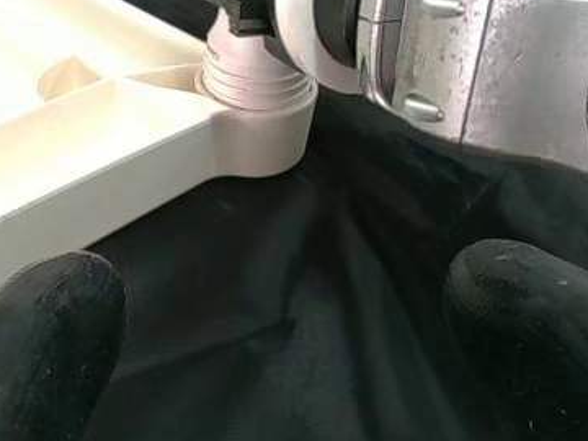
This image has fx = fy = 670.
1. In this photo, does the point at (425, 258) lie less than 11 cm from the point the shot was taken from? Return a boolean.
false
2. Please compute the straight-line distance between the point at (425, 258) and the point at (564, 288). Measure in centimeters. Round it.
about 18 cm
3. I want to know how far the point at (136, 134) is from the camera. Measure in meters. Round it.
about 0.24 m
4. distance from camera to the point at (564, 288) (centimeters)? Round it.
about 8 cm
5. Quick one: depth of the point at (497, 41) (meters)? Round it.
about 0.15 m
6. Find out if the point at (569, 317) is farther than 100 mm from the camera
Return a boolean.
false
